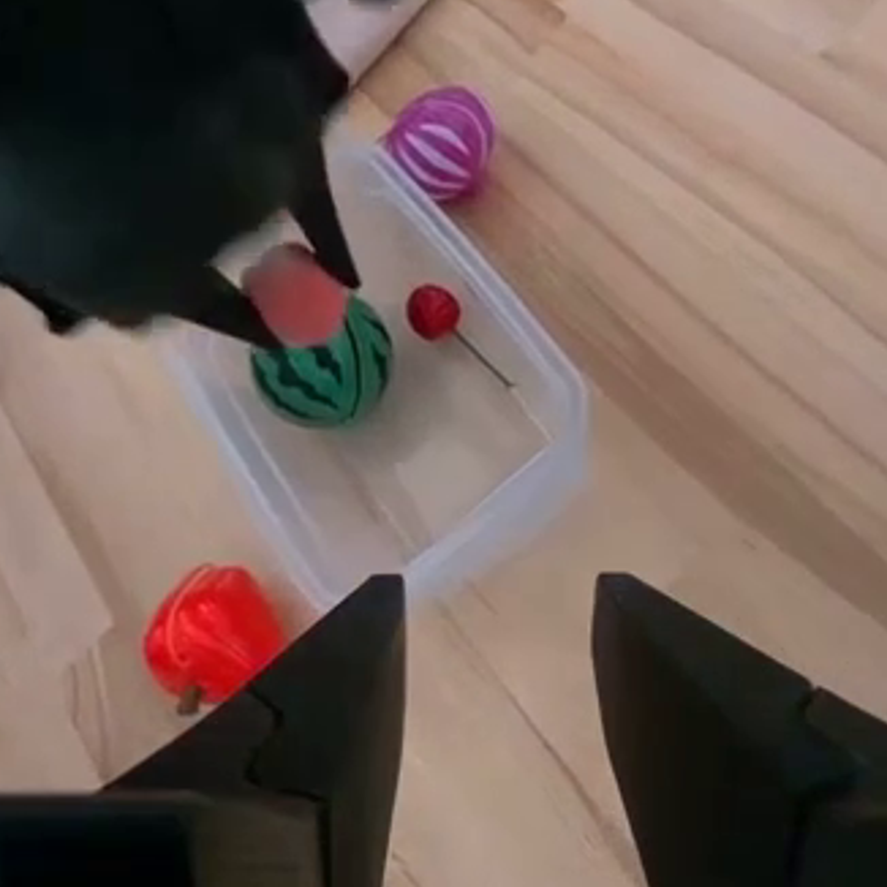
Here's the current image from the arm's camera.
**Question:** If someone wants to set a spoon beside the green striped ball at (322, 382) on the same side as the gripper, which side, left or right, in the camera's view should they use? Answer in JSON.
**Answer:** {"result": "right"}

**Question:** If you spun the picture half a turn, which of the purple ball at (439, 140) or the green striped ball at (322, 382) would sit lower in the frame? Answer in JSON.
**Answer:** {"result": "the purple ball"}

